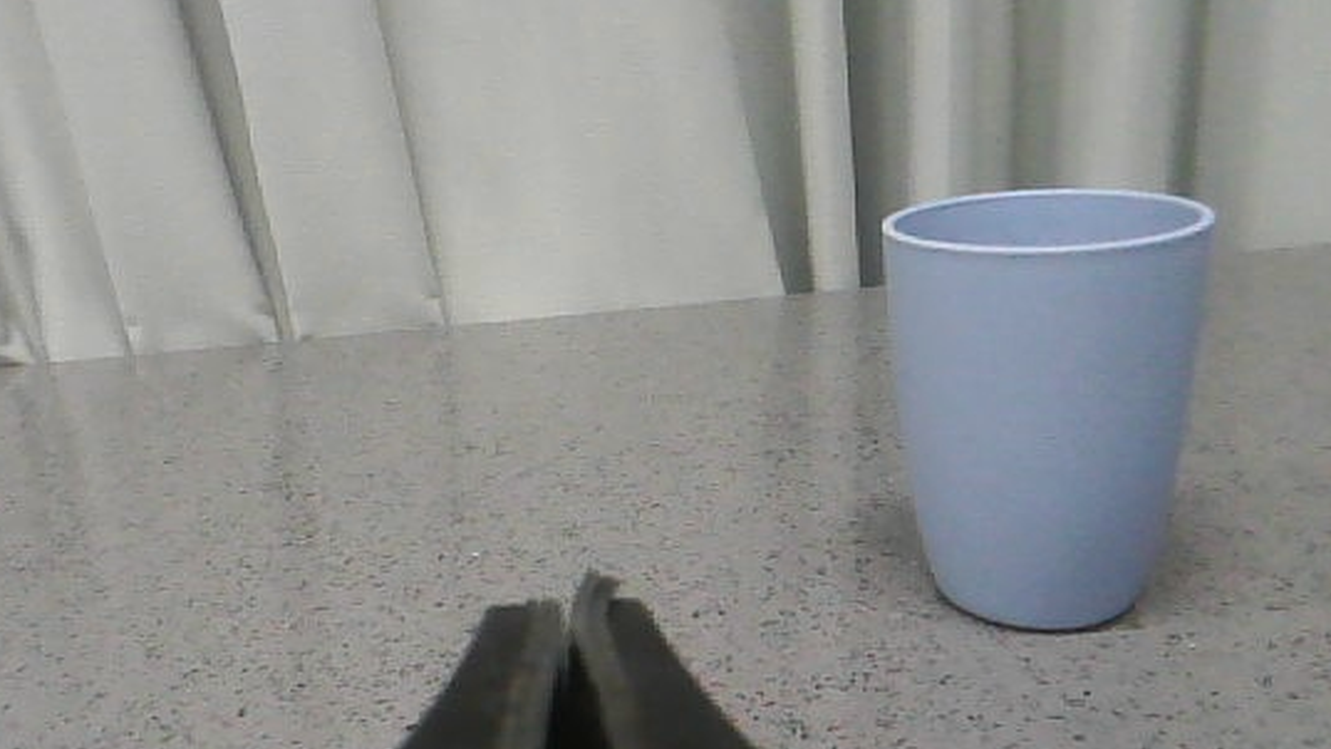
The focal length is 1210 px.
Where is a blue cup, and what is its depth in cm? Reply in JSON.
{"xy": [1049, 407], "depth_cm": 29.3}
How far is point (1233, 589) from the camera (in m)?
0.335
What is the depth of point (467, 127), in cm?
66.5
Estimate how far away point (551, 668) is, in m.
0.104
